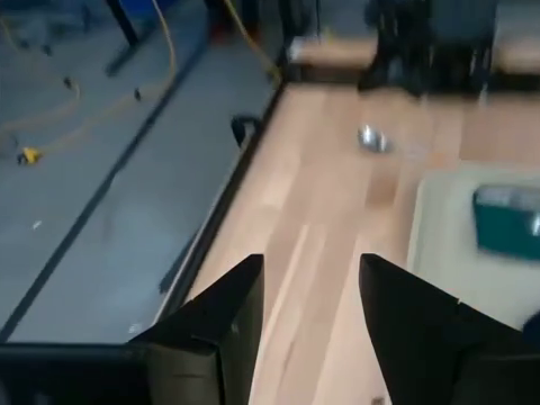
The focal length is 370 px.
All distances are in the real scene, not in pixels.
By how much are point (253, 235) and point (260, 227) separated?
20mm

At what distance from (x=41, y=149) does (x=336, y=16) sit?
94.36 inches

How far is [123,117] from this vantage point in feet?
8.46

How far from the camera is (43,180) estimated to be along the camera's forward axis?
7.597ft

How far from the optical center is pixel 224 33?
10.041ft

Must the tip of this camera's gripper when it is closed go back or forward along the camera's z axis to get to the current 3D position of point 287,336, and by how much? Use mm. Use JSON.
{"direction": "forward", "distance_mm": 422}

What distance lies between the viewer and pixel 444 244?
57.1 centimetres

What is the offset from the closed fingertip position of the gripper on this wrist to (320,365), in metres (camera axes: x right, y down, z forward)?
(0.060, 0.204, 0.390)

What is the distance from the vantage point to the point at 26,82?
124.49 inches

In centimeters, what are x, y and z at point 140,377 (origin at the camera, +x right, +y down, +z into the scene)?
(-1.3, 1.7, 3.6)

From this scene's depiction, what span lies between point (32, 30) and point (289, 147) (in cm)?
417.7

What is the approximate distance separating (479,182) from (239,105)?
1.98 meters

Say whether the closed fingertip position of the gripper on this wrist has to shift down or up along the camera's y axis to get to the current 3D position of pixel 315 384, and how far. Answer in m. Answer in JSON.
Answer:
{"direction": "down", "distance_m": 0.225}

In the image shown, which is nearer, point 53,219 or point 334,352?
point 334,352

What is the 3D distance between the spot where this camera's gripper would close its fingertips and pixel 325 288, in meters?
0.48

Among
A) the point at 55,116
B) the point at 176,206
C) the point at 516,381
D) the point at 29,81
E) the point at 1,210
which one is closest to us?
the point at 516,381

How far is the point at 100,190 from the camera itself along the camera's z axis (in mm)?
2138

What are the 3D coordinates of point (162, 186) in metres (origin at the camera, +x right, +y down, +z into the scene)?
(-0.617, -0.093, 2.087)

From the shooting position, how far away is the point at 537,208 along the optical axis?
57.2cm

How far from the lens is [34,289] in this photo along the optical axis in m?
1.80

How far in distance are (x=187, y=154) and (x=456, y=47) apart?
174.7cm

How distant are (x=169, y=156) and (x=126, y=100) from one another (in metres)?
0.81

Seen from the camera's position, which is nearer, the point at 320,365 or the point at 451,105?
the point at 320,365

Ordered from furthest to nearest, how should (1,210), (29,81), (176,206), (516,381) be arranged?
1. (29,81)
2. (1,210)
3. (176,206)
4. (516,381)

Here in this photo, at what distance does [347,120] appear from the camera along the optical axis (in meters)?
0.79

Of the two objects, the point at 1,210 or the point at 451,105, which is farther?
the point at 1,210

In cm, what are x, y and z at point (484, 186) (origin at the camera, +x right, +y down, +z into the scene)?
(36.2, -2.7, 61.4)
